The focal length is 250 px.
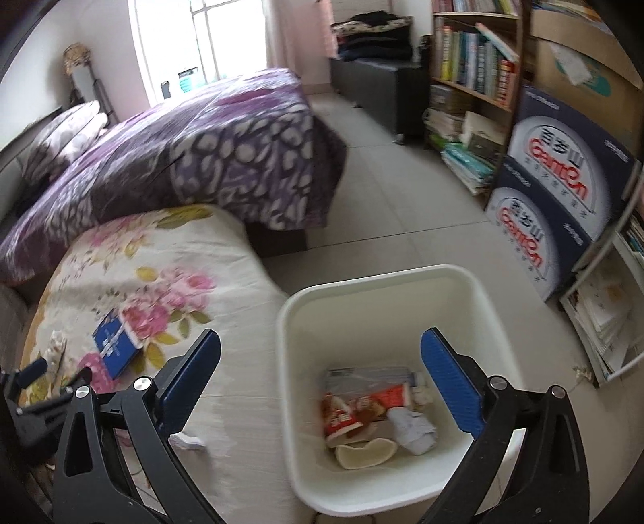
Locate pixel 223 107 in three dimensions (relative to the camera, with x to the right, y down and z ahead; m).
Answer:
(-0.256, -0.406, 0.515)

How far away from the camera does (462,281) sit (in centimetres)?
25.3

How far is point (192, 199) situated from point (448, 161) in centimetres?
84.0

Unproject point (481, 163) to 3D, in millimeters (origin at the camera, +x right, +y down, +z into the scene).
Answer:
(522, -328, 647)

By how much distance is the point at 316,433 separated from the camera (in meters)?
0.265

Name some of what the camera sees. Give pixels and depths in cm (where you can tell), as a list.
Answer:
- grey-white wad (415, 431): 27.4 cm
- white tissue (189, 439): 15.6 cm
- blue box (115, 345)
- bookshelf (475, 61)
- purple patterned quilt (209, 153): 39.7 cm
- white bin (403, 278): 25.9 cm

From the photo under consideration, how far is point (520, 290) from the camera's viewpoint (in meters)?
0.510

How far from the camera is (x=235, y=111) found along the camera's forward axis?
45.8cm

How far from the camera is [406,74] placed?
0.754 meters

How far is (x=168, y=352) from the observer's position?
219mm

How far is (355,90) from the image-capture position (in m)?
1.341

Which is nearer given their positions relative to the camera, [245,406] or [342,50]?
[245,406]

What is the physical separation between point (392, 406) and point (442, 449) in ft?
0.362

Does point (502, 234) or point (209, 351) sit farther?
point (502, 234)

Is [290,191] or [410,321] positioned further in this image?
[290,191]

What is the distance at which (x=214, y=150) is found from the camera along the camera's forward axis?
39.7 centimetres

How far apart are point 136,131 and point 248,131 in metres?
0.671

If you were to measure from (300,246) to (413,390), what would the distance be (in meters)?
0.437
